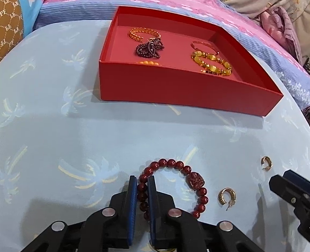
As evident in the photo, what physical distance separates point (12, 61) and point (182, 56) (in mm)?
295

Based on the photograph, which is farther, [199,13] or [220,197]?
[199,13]

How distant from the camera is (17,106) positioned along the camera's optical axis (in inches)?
5.53

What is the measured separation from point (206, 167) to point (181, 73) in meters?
0.090

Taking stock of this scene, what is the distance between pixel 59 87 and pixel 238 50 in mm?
314

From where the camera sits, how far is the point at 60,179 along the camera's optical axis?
112 mm

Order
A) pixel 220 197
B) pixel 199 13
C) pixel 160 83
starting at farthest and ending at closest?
pixel 199 13, pixel 160 83, pixel 220 197

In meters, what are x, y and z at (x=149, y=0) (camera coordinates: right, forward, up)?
(-0.007, 0.403, 0.385)

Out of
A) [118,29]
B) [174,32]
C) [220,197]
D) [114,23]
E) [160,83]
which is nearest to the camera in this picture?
[220,197]

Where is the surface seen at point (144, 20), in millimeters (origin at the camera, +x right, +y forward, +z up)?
(-18, 301, 224)

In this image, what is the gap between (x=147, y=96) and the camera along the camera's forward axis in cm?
17.1

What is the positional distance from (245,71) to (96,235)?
0.315 metres

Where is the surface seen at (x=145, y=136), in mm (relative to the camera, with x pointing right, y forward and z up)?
(-9, 155, -10)

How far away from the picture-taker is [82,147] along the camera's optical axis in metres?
0.134

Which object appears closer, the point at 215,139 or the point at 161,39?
the point at 215,139

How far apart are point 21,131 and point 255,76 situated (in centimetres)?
33.5

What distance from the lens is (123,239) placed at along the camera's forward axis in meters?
0.060

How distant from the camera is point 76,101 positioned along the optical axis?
0.163m

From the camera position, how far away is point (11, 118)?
130 millimetres

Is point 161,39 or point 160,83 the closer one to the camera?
point 160,83

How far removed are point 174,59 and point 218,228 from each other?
0.801 ft

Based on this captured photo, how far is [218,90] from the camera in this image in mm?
170

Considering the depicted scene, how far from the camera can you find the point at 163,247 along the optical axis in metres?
0.062
